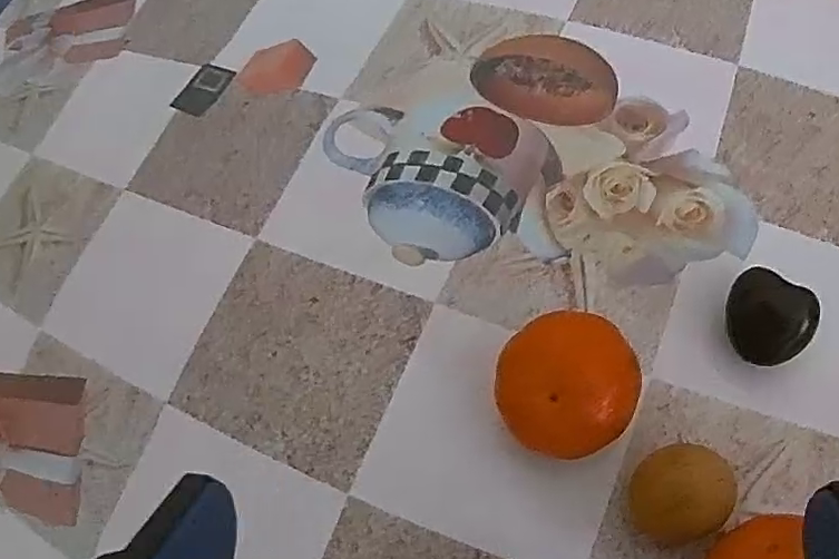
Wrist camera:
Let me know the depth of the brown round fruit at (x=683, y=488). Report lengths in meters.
0.157 m.

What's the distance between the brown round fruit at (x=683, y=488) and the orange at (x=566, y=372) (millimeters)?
40 mm.

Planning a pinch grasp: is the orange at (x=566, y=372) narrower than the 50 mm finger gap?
Yes.

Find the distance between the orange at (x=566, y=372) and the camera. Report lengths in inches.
6.4 in.

